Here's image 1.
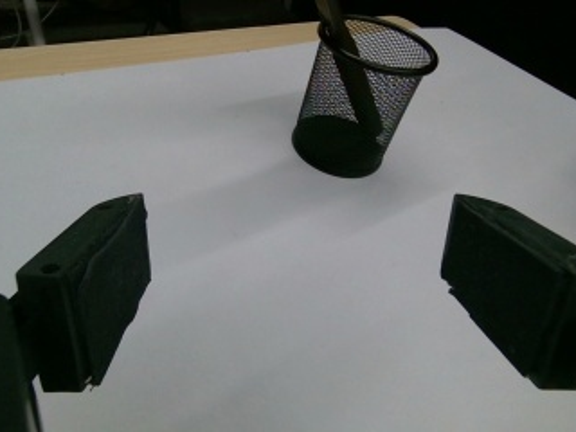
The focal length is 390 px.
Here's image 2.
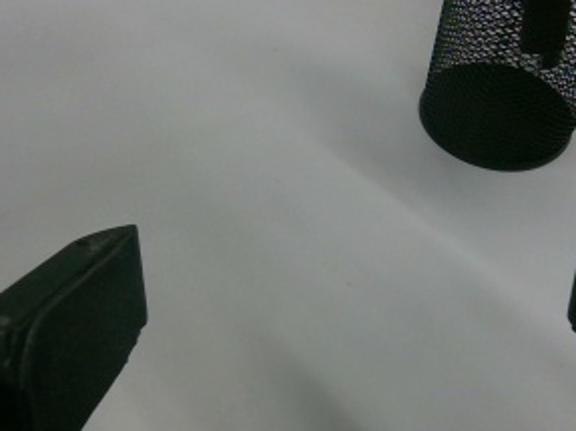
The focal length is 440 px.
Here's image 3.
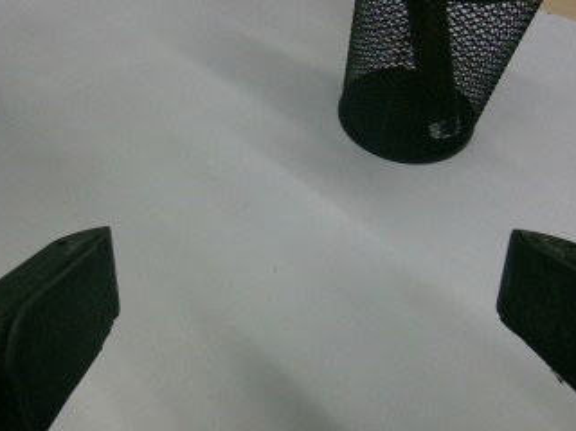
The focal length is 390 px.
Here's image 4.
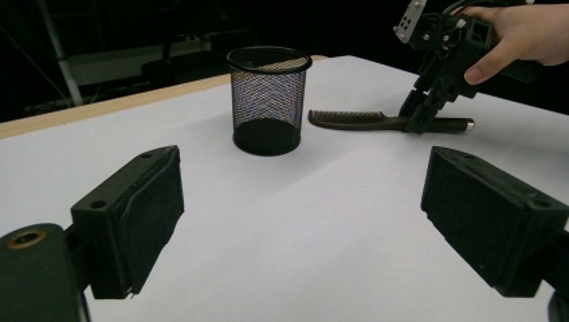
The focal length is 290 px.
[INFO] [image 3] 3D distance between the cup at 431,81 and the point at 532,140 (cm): 9
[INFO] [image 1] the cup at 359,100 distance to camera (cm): 28
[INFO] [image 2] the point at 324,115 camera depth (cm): 25
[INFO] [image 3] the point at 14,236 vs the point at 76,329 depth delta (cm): 13
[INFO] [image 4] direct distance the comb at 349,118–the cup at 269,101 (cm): 14
